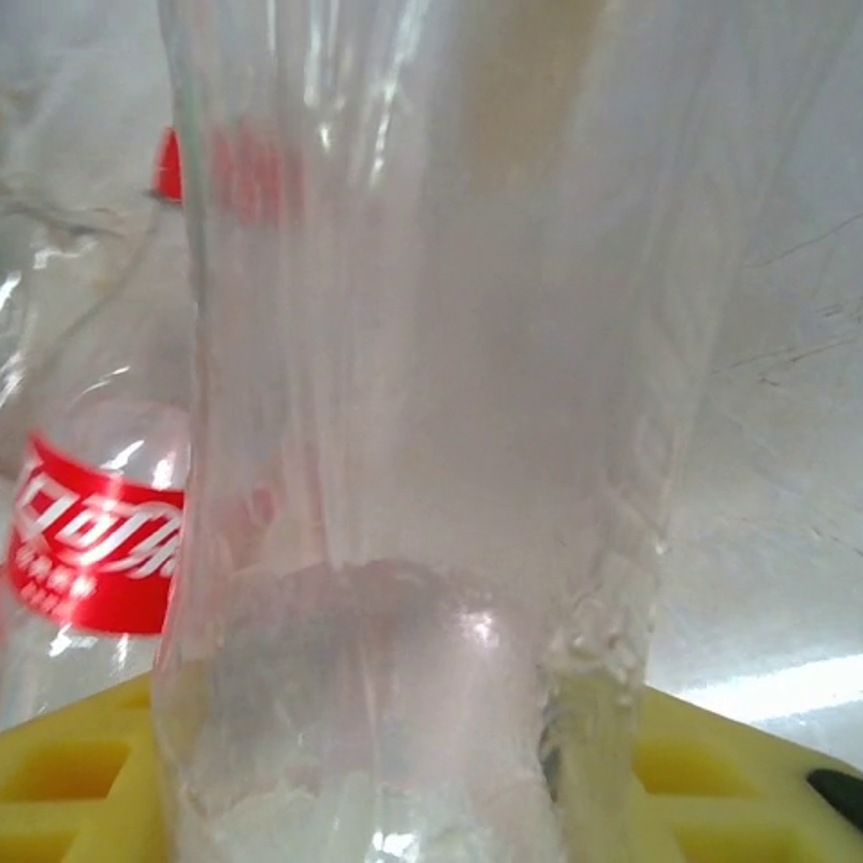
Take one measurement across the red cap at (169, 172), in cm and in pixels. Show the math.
True size ≈ 1.8 cm
Edge pixels: (169, 128), (169, 200)
Apparent size = 200 - 128 = 72 px
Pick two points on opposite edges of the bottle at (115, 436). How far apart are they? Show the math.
True size ≈ 4.1 cm
Edge pixels: (33, 424), (190, 448)
Apparent size = √((190 - 33)² + (448 - 424)²) = 159 px
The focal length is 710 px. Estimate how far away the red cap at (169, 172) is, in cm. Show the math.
Distance from the camera = focal length · true size / apparent size = 710 · 1.8 / 72 = 17.8 cm
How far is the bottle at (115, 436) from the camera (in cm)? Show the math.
Distance from the camera = focal length · true size / apparent size = 710 · 4.1 / 159 = 18.3 cm
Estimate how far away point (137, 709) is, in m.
0.08
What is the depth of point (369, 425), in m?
0.19
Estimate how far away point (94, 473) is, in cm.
17.0
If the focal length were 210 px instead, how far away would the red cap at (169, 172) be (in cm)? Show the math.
Distance from the camera = focal length · true size / apparent size = 210 · 1.8 / 72 = 5.2 cm
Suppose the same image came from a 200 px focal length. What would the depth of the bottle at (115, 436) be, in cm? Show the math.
Distance from the camera = focal length · true size / apparent size = 200 · 4.1 / 159 = 5.2 cm
